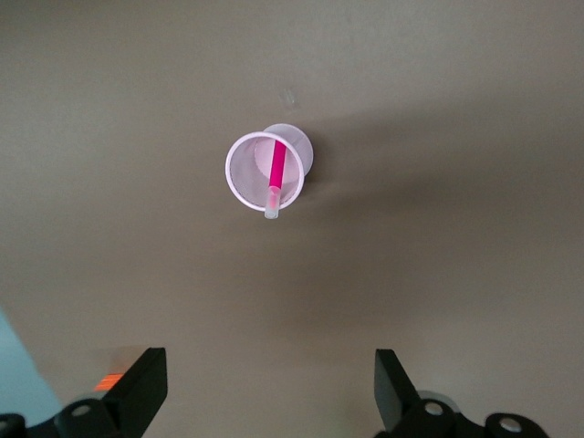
- Compute the left/right, up/down and forward/back components of the move to the pink cup @ [245, 168], in the hand frame.
- Shift 5.3 cm left, 10.6 cm up and 28.9 cm forward.
